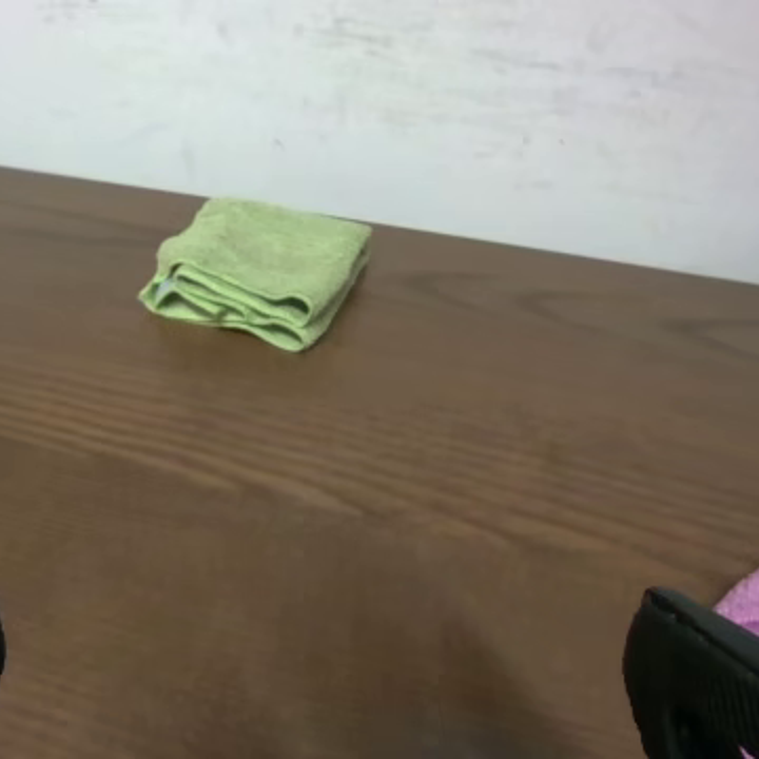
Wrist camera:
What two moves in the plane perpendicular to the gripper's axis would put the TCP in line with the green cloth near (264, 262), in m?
Move the gripper 0.031 metres left and 0.061 metres down.
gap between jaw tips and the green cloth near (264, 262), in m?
Something like 0.392 metres.
